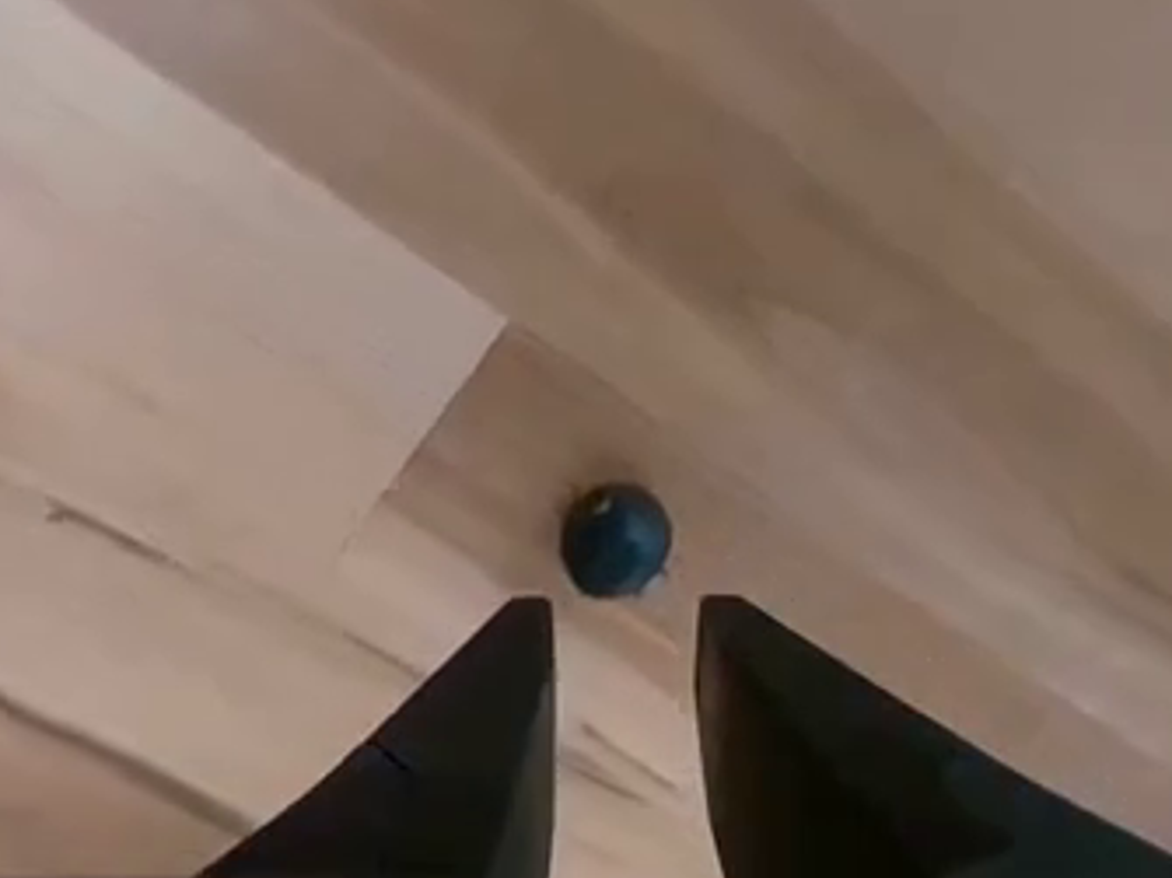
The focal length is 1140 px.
object width the small blue ball at pixel column 613, row 540: 14 mm
viewer distance to the small blue ball at pixel column 613, row 540: 147 mm
